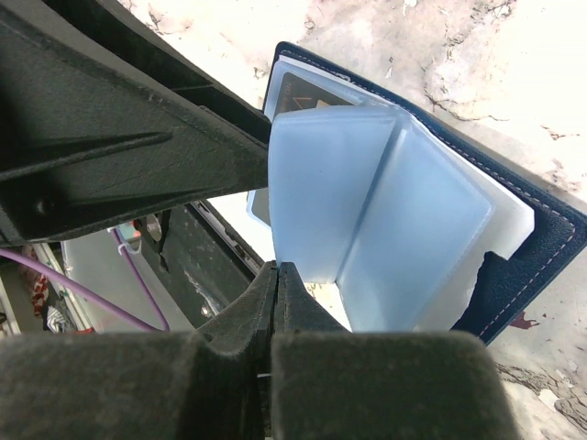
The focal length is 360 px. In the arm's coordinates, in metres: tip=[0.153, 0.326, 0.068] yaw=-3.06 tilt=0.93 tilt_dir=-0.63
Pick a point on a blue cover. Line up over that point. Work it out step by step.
Blue cover: pixel (508, 284)
Spot straight below the gripper: (308, 258)
Gap right in the picture ≈ 0.074 m
Gap up in the picture ≈ 0.007 m (measured in the arm's xy plane; from this camera angle, the point appears below the landing spot)
Picture right, in the arm's axes = (cos(yaw), sin(yaw)) = (cos(-3.06), sin(-3.06)) = (-0.997, -0.082)
Picture up, in the arm's axes = (-sin(yaw), cos(yaw)) = (0.082, -0.997)
Move = gap right × picture right + gap up × picture up = 0.074 × (-0.997, -0.082) + 0.007 × (0.082, -0.997) = (-0.073, -0.013) m
Target = tip + move = (0.153, 0.326) + (-0.073, -0.013) = (0.080, 0.313) m
Length of the move = √((-0.073)² + (-0.013)²) = 0.074 m
Already lined up (within 0.02 m)? 0.074 ≥ 0.02, so no
